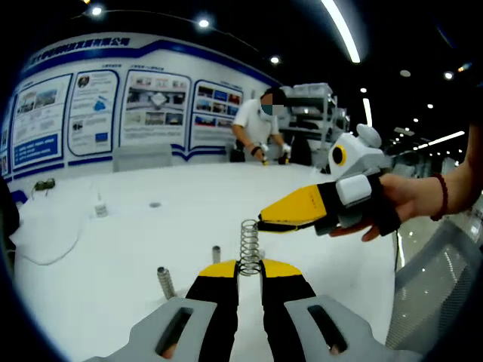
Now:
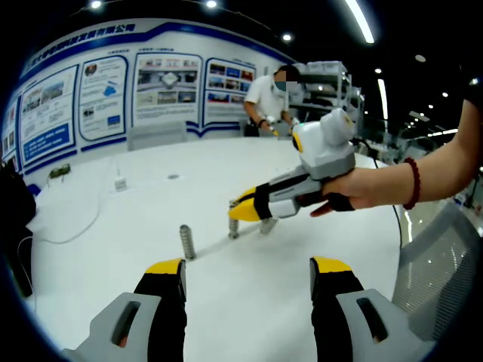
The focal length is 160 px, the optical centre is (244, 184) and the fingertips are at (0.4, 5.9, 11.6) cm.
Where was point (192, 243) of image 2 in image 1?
[171, 284]
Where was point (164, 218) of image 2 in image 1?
[143, 252]
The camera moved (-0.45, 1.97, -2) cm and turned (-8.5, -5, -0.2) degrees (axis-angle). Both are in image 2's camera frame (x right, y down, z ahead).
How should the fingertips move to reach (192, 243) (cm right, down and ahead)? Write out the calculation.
Match in image 1: (171, 284)
Lens distortion: too large to triangulate
Depth ≈ 20.1 cm
Right of the camera ≈ -7.3 cm
Down from the camera ≈ 8.0 cm
Offset = (right, down, depth) - fingertips = (-7.3, 8.0, 20.1) - (0.4, 5.9, 11.6) = (-7.7, 2.1, 8.5) cm
Between the fingers? no
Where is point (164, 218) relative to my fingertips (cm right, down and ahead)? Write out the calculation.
Match in image 1: (143, 252)
Lens distortion: too large to triangulate
Depth ≈ 28.4 cm
Right of the camera ≈ -16.0 cm
Down from the camera ≈ 6.7 cm
Offset = (right, down, depth) - fingertips = (-16.0, 6.7, 28.4) - (0.4, 5.9, 11.6) = (-16.4, 0.8, 16.8) cm
Between the fingers? no
